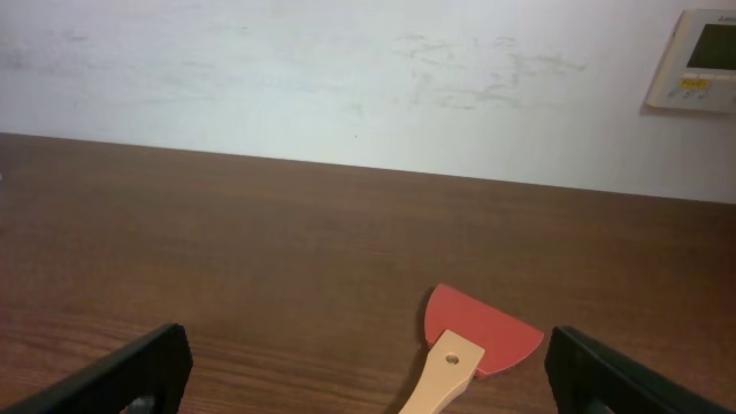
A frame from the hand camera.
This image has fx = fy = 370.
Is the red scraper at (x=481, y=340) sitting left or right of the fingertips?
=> right
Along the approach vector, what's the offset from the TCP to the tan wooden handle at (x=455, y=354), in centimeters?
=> 14.1 cm
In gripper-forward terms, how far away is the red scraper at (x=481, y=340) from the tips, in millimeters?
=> 158 mm
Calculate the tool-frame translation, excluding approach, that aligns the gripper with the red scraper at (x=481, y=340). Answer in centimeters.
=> right by 9.4 cm; down by 15.4 cm
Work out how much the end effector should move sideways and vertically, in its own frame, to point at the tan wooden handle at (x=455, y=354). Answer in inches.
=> right by 2.7 in; down by 6.0 in
